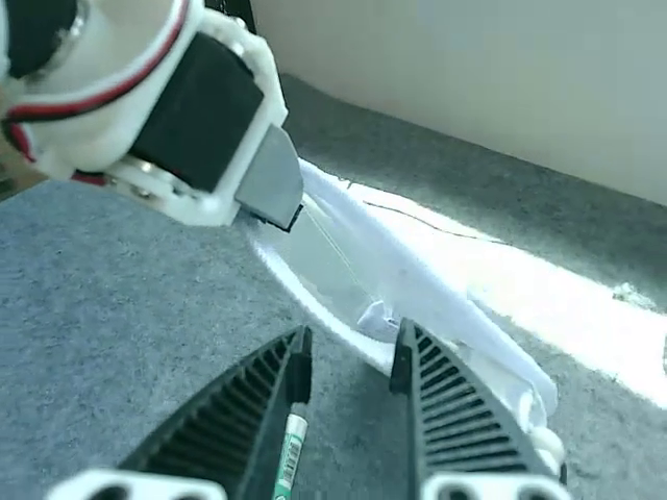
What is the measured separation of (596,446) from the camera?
0.915 ft

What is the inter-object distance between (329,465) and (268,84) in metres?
0.233

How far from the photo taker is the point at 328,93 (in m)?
0.663

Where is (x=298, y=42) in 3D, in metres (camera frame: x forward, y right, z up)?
(0.653, -0.065, 0.289)

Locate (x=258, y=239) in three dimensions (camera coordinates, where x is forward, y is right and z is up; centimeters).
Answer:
(17.4, -3.2, 0.4)

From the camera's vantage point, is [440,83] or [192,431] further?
[440,83]

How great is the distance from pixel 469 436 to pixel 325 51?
619mm

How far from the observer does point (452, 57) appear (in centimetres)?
49.8

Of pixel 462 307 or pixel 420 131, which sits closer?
pixel 462 307

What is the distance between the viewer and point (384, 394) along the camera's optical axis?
12.35 inches

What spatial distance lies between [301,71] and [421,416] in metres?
0.663

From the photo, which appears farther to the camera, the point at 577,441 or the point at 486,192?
the point at 486,192

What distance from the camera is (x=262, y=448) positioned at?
89mm

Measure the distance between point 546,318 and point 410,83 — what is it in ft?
1.085

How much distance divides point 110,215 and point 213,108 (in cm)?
41.9

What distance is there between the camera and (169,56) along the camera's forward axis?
106 mm

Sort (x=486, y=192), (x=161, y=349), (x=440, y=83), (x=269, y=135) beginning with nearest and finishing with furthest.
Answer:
(x=269, y=135)
(x=161, y=349)
(x=486, y=192)
(x=440, y=83)

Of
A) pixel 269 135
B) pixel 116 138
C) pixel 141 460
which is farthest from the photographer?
pixel 269 135

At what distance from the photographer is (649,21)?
1.178 ft

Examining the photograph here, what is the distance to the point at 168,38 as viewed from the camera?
0.104 meters

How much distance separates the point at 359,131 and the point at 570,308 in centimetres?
32.3

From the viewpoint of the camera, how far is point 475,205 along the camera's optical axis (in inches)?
17.63

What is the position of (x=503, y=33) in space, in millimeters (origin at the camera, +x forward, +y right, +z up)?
(445, 149, 205)
